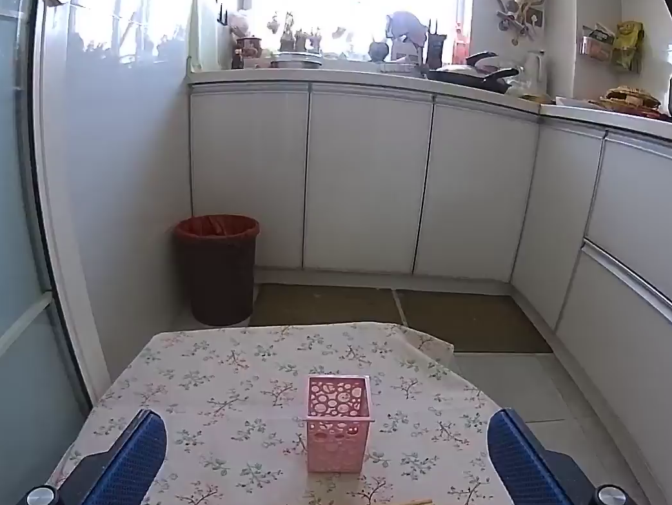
[request] What's the grasp width for the pink lattice holder? No need to be exact.
[reply] 7 centimetres
[request] Quick one: depth of the pink lattice holder? No need to be exact.
[reply] 48 centimetres
